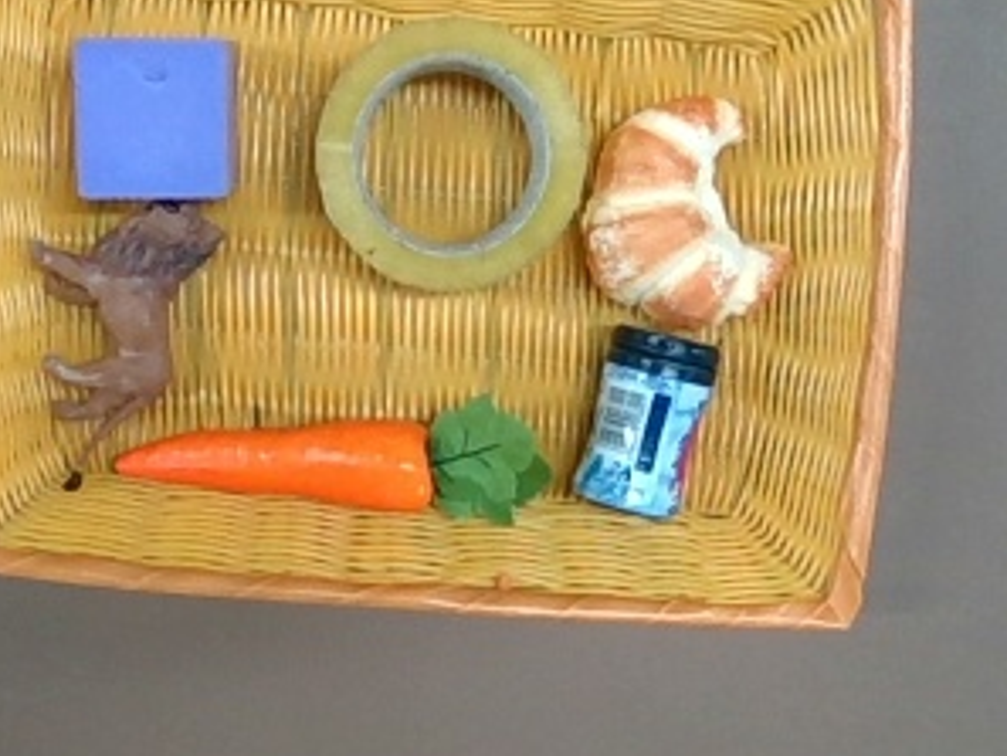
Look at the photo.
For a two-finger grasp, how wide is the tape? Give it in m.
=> Approximately 0.113m
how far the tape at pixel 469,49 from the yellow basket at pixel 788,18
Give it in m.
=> Approximately 0.136m
